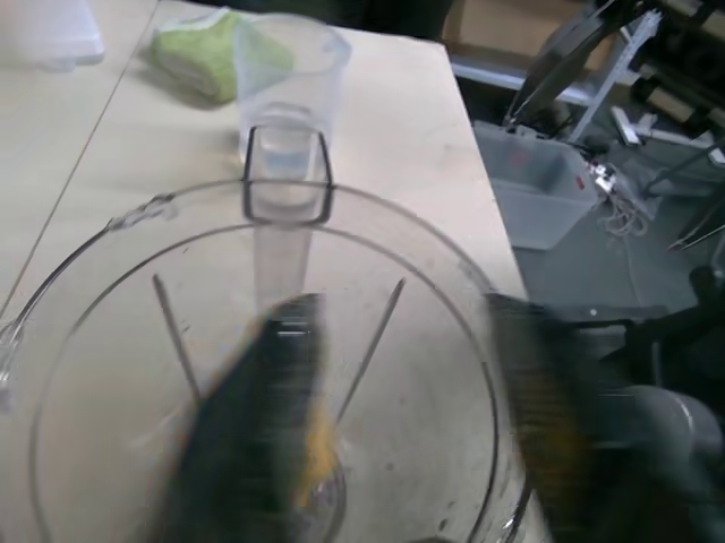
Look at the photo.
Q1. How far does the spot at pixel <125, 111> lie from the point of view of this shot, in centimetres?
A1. 41.2 centimetres

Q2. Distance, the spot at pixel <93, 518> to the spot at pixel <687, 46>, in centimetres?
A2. 26.3 centimetres

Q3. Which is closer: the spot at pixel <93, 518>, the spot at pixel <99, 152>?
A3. the spot at pixel <93, 518>

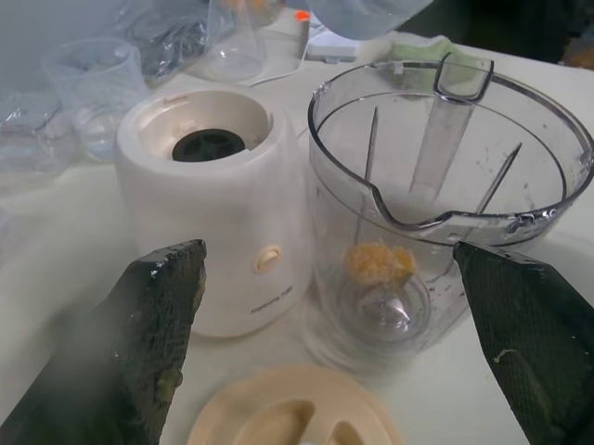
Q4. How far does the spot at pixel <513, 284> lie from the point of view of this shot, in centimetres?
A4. 7.4 centimetres

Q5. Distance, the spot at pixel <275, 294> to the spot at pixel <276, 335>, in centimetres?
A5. 4.6 centimetres

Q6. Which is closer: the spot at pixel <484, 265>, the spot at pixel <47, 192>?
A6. the spot at pixel <484, 265>

